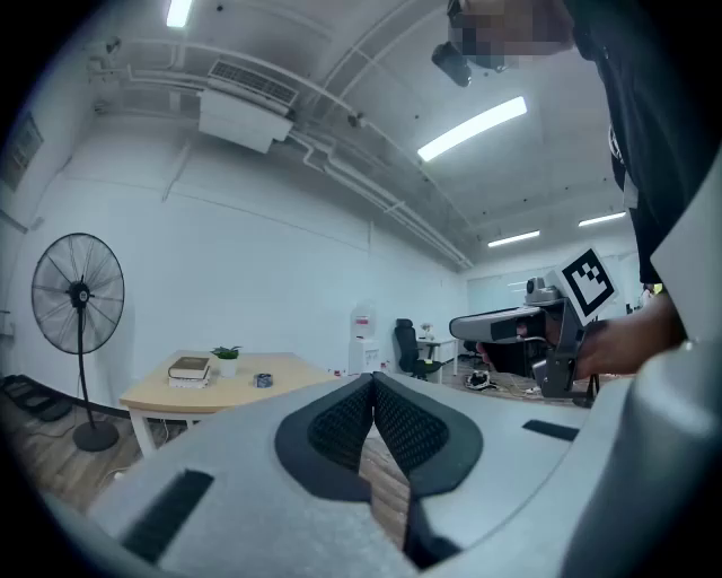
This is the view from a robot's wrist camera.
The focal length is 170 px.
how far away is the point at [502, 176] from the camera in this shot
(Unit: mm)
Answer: 2317
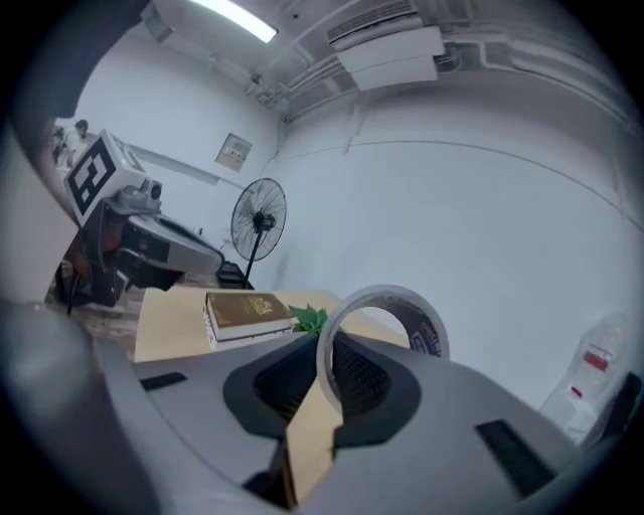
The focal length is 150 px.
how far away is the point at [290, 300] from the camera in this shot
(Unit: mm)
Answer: 735
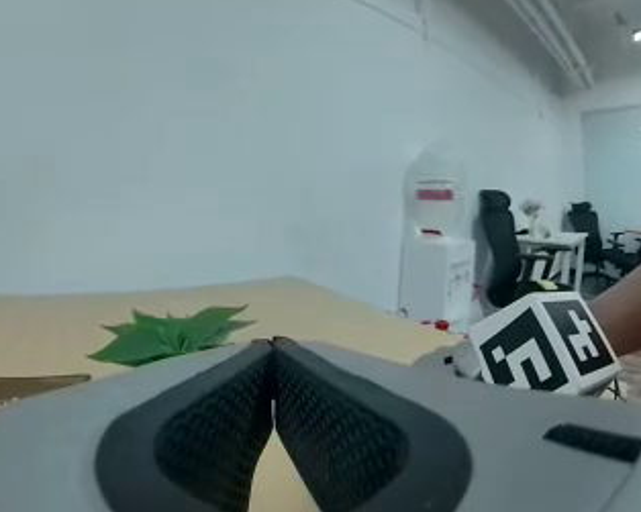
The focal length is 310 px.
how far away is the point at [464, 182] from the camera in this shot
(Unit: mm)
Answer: 1548
